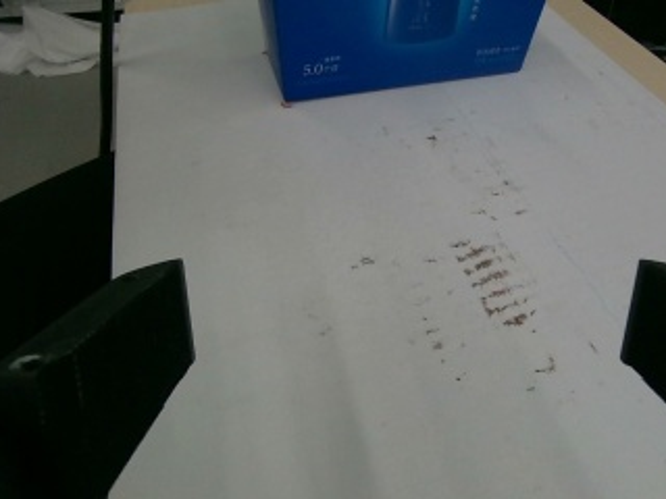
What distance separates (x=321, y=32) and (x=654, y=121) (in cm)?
31.4

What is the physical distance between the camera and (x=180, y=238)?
32.2 cm

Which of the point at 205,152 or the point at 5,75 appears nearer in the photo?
the point at 205,152

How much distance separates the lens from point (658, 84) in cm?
43.6

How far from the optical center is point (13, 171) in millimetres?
1322

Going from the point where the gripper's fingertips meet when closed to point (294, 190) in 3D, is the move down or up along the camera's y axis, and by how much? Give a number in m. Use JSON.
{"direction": "up", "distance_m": 0.052}

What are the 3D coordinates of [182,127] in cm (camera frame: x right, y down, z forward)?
(-12.8, -10.4, 39.7)

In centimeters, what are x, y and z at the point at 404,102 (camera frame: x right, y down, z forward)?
(6.7, -13.7, 41.7)

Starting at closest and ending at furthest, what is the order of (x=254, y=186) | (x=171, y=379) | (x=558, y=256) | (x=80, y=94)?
1. (x=171, y=379)
2. (x=558, y=256)
3. (x=254, y=186)
4. (x=80, y=94)

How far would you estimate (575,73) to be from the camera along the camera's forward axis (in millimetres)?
446

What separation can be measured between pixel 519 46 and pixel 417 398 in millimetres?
357

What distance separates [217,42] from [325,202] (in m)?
0.262

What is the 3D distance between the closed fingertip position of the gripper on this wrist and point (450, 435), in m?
0.161

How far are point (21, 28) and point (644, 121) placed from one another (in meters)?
1.982

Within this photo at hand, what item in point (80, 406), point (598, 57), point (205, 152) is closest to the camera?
point (80, 406)

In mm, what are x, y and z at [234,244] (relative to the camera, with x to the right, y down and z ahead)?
(-67, -4, 318)

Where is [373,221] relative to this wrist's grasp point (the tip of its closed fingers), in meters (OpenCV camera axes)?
(0.013, -0.027, 0.217)

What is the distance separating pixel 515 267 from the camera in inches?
11.84

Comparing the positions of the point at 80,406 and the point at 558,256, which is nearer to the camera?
the point at 80,406

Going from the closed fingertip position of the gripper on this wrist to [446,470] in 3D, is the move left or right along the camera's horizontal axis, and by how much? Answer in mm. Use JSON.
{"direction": "right", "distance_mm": 41}

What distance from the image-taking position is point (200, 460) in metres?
0.234

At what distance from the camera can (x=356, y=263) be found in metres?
0.307

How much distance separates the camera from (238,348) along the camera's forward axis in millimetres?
271

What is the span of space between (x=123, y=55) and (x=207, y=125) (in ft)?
0.504

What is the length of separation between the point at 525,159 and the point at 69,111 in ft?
5.088

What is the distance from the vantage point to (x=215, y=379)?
260 mm

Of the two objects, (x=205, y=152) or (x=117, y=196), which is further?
(x=205, y=152)
